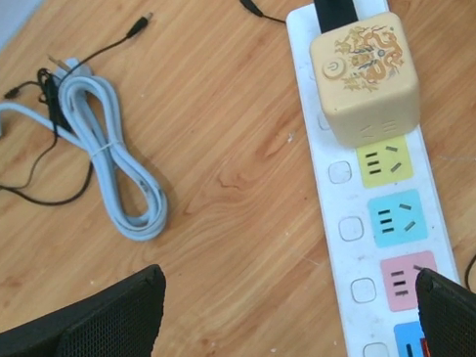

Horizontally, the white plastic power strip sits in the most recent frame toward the right.
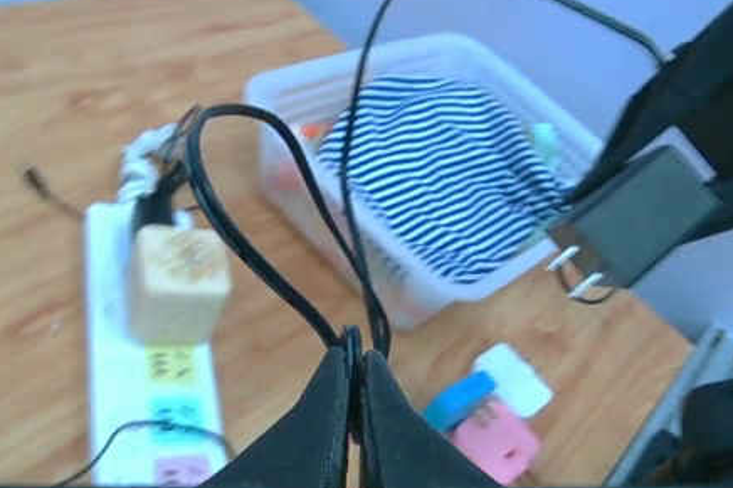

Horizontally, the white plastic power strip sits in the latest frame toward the left.
